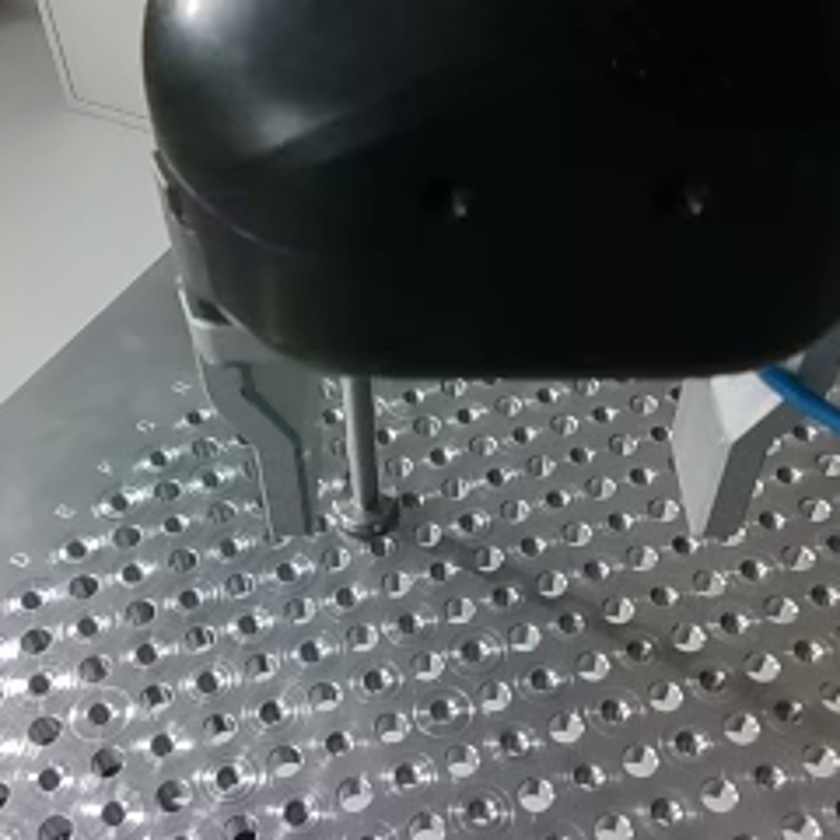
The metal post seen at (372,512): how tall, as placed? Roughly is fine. 6cm
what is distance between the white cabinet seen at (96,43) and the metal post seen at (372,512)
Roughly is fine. 154cm
